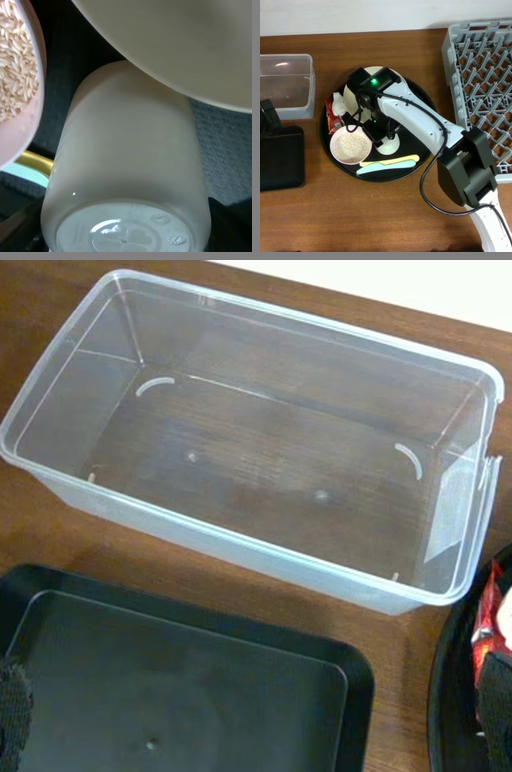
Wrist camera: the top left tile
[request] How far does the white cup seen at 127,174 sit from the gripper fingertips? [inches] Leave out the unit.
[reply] 1.3
